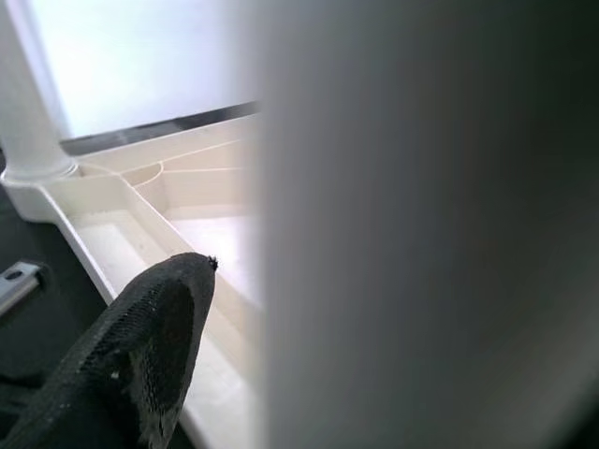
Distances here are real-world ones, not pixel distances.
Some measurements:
**Measure the straight-line distance from the point at (127, 137) to the point at (354, 158).**
474 mm

**Measure the straight-line distance from the point at (161, 292) to the point at (355, 161).**
68 mm

**Measure the straight-line distance from the point at (160, 354) to the point at (76, 222).**
272 mm

